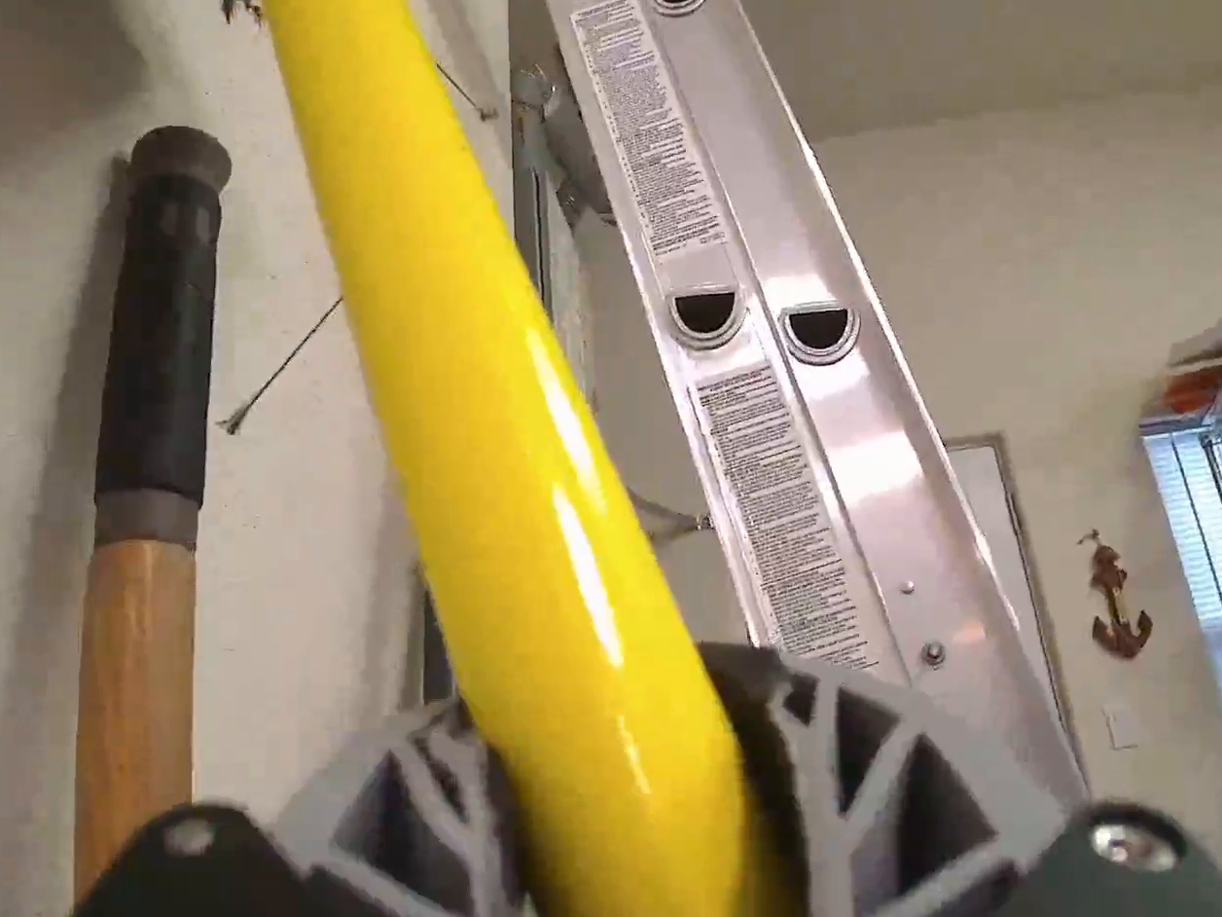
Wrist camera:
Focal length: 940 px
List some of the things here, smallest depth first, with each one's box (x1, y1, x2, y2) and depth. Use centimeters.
- wooden tool handle: [74, 538, 196, 899], 26.7 cm
- brown anchor decoration: [1079, 530, 1153, 660], 246.3 cm

